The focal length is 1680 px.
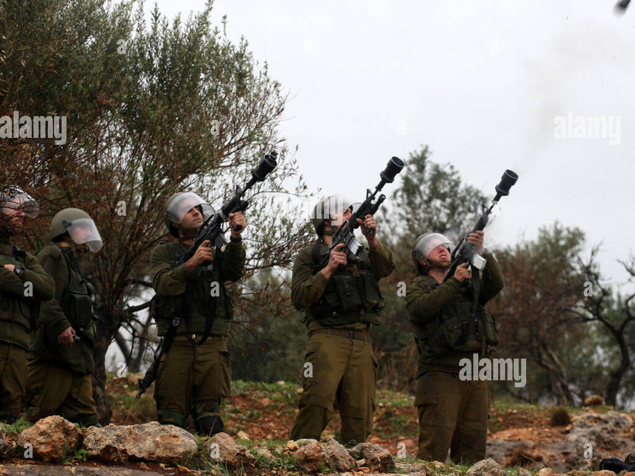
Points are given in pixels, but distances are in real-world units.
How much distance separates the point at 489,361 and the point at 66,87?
25.7 feet

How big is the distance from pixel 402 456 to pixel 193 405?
2973 millimetres

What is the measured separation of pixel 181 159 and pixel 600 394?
1503 inches

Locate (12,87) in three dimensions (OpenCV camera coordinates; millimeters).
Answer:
(-3547, -1752, 19529)

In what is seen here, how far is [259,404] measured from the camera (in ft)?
91.9

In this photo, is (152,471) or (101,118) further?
(101,118)

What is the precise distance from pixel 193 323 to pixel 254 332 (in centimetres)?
804

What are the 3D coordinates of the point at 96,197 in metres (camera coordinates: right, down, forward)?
(-2.64, -0.48, 20.10)

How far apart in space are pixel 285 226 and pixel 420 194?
36.5 meters

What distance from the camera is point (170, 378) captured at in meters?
13.9

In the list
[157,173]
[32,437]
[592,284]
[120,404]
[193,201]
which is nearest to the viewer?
[32,437]

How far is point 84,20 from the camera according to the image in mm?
22454

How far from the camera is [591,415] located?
86.9 ft

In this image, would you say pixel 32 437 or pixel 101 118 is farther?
pixel 101 118

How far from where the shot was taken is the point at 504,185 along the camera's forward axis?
15806 mm

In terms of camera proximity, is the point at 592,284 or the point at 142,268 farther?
the point at 592,284

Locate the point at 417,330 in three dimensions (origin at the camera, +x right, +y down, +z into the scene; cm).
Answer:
(96, 89, 1616)

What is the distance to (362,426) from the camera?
14643 millimetres

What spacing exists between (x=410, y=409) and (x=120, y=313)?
28.8 feet

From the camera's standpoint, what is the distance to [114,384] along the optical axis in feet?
93.7

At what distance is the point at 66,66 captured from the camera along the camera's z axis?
20797 millimetres

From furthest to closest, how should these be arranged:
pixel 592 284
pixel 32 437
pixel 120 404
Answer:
pixel 592 284
pixel 120 404
pixel 32 437

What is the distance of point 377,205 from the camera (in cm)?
1519
